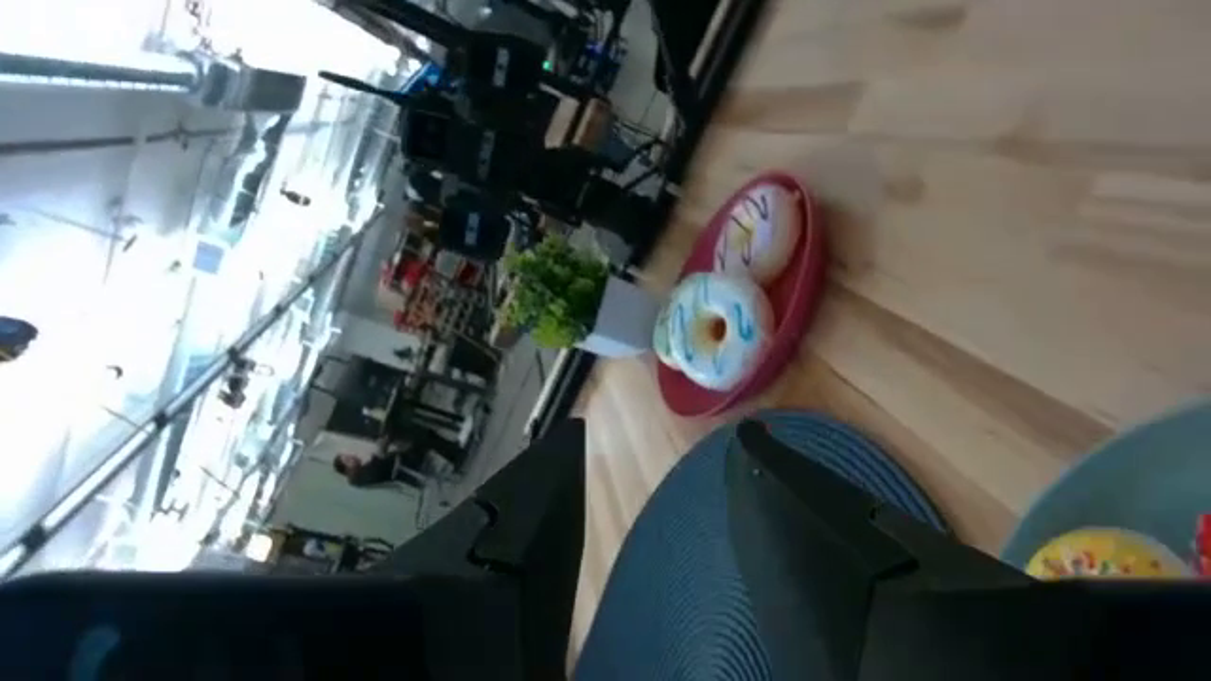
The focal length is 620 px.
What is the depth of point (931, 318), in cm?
30.3
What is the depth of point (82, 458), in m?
3.657
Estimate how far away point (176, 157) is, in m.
4.217
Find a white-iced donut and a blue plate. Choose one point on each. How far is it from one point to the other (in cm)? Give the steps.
White-iced donut: pixel (721, 314), depth ≈ 41.6 cm
Blue plate: pixel (1138, 485), depth ≈ 18.5 cm
Difference across the image ≈ 10.6 cm
Depth difference = 41.6 - 18.5 = 23.1 cm
Straight-line distance = √(difference across the image² + depth difference²) = √(10.6² + 23.1²) = 25.4 cm
